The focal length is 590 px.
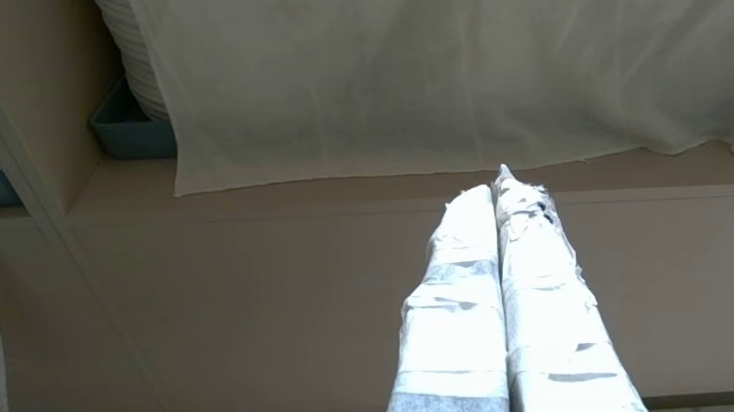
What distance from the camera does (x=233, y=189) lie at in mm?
569

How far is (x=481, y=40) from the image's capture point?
519mm

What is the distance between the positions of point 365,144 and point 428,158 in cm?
6.2

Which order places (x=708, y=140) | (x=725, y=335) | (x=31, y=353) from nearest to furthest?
(x=708, y=140)
(x=725, y=335)
(x=31, y=353)

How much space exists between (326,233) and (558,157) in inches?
9.05

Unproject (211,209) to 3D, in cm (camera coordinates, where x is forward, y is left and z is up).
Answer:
(55.3, 13.7, -0.4)

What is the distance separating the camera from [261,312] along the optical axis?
24.89 inches

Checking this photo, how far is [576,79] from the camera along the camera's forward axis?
1.729 feet

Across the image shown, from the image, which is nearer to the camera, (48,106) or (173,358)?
(48,106)

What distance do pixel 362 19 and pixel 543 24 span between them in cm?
15.8

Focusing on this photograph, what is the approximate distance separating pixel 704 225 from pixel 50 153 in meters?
0.599

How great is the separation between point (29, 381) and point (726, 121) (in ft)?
2.653

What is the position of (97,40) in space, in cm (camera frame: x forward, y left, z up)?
(62.8, 26.3, 16.3)

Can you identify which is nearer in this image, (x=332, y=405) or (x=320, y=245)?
(x=320, y=245)

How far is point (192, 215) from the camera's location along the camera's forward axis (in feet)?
1.823

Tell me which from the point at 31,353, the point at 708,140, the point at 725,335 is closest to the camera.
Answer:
the point at 708,140

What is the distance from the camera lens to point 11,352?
2.264 feet

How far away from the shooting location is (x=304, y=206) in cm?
54.4

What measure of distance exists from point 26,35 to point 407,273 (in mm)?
384

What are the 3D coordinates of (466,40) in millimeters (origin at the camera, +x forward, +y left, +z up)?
(519, -89, 146)

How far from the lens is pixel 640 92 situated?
0.528 m

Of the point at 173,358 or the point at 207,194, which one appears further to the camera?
the point at 173,358

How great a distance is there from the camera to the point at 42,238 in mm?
582
